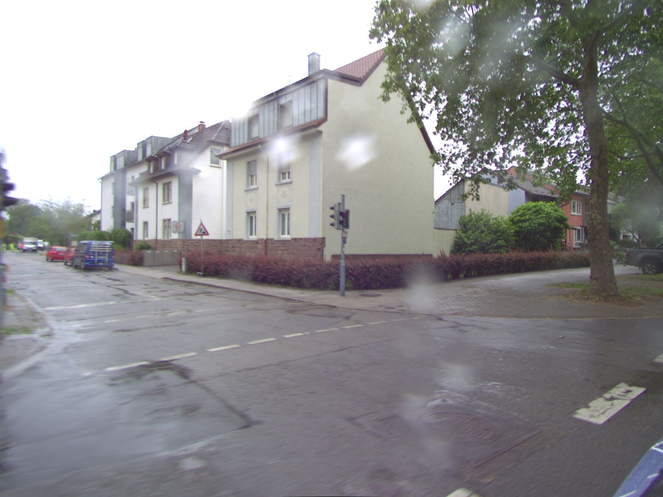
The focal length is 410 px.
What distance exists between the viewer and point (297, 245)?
21.7 metres

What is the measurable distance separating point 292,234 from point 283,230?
154 centimetres

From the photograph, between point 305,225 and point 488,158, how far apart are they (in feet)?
30.5

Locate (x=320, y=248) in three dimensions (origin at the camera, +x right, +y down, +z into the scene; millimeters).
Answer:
(-524, -14, 20425)

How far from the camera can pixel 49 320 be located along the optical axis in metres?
9.30

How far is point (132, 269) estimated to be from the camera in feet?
94.1

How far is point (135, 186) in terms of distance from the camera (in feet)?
132

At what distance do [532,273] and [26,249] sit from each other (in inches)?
3404

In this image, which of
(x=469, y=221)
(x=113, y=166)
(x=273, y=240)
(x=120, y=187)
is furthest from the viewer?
(x=113, y=166)

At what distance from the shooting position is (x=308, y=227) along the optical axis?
21215 millimetres

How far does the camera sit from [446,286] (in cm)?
1519

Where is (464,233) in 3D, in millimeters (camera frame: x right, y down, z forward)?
(9360, -1017, 28890)

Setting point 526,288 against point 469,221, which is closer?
point 526,288

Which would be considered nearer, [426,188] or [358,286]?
[358,286]

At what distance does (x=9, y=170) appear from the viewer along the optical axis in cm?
818

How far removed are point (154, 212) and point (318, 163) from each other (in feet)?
71.9

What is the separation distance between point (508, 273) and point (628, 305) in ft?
32.1

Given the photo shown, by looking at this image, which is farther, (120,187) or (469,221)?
(120,187)

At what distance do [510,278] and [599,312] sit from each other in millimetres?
8444

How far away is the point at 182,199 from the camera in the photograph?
32332mm

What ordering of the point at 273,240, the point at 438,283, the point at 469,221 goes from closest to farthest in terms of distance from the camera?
the point at 438,283 < the point at 273,240 < the point at 469,221

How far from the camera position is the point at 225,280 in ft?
62.5

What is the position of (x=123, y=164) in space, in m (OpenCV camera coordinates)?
(-24.81, -9.70, 49.22)
